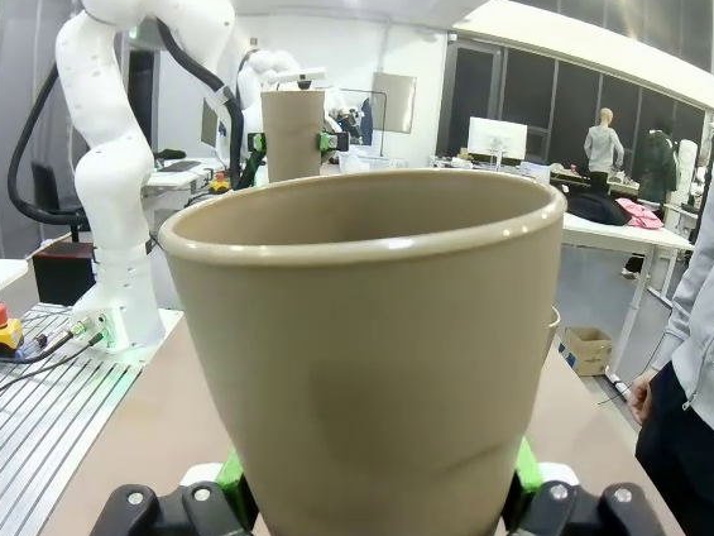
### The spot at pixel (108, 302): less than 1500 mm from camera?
yes

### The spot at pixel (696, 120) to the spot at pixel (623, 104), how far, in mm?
The distance from the spot at pixel (696, 120) to the spot at pixel (623, 104) is 1274 mm.

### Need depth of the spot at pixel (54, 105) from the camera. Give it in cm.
The depth of the spot at pixel (54, 105) is 385.0 cm.

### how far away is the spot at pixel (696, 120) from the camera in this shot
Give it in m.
The spot at pixel (696, 120) has a depth from the camera of 5.268 m.

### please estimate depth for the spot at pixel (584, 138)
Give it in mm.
Measured from the camera, the spot at pixel (584, 138) is 6055 mm away.

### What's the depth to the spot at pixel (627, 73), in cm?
Measured from the camera, the spot at pixel (627, 73) is 527.1 cm away.

